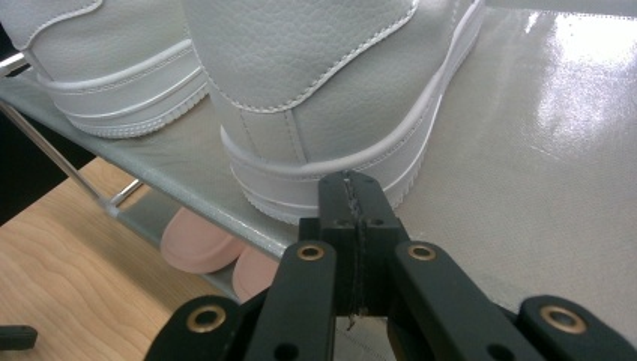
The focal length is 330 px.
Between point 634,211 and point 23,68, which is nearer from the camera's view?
point 634,211

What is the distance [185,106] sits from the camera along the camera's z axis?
0.193 metres

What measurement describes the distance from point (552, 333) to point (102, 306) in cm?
38.9

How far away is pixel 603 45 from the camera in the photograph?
19.0cm

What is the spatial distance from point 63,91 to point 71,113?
0.015 meters

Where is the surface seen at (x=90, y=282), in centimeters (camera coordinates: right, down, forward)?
(-24.4, 11.0, 34.8)

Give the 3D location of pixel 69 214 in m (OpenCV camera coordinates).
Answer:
(-0.321, 0.045, 0.419)

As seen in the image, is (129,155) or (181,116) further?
(181,116)

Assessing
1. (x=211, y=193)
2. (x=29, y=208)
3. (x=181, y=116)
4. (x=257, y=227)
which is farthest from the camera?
(x=29, y=208)

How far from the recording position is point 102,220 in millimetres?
404

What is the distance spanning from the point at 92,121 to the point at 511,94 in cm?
23.0

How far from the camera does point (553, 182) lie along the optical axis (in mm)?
144

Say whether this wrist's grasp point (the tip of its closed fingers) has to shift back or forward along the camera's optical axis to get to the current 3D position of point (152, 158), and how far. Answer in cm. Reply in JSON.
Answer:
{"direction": "forward", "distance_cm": 5.8}

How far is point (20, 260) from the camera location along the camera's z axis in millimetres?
381

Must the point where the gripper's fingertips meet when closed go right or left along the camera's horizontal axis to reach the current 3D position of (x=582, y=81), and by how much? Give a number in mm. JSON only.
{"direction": "right", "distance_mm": 135}

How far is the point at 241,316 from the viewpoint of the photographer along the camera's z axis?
0.056m

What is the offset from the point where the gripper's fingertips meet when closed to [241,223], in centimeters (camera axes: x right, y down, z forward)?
(-3.8, 1.0, 1.3)

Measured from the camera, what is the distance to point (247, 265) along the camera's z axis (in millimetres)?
301

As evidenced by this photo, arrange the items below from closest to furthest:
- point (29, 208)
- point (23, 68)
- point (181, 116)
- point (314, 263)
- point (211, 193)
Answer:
point (314, 263)
point (211, 193)
point (181, 116)
point (23, 68)
point (29, 208)

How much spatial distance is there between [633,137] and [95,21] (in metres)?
0.252

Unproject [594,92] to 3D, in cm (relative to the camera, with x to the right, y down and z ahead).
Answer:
(14.5, -4.6, 17.1)

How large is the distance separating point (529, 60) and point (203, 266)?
0.303 m

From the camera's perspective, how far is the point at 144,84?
171mm

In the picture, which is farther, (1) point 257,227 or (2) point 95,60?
(2) point 95,60

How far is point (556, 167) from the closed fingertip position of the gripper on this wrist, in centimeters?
10.7

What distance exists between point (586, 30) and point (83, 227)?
52.0 centimetres

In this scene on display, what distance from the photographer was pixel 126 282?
0.342 m
